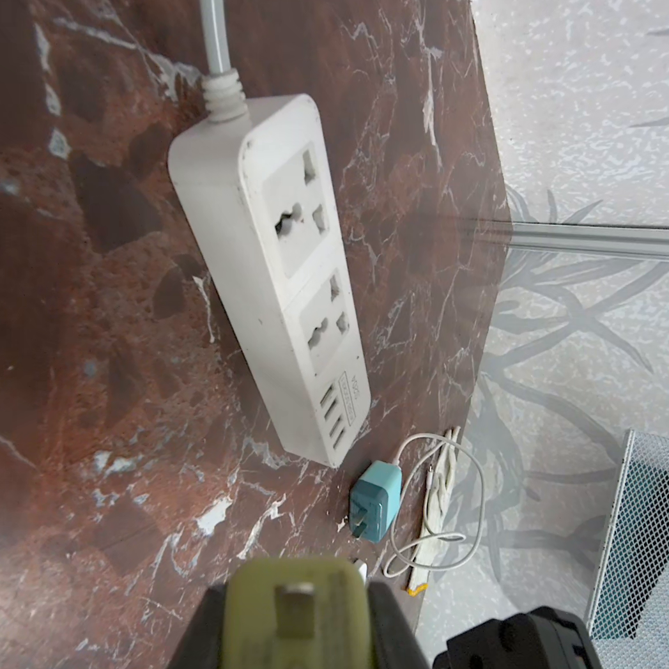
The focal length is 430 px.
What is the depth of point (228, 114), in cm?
14.0
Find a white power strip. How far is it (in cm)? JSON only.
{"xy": [272, 267], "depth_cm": 14.8}
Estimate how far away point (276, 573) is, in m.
0.082
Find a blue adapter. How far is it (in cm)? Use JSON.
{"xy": [377, 507], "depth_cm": 31.7}
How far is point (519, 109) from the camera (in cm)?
49.8
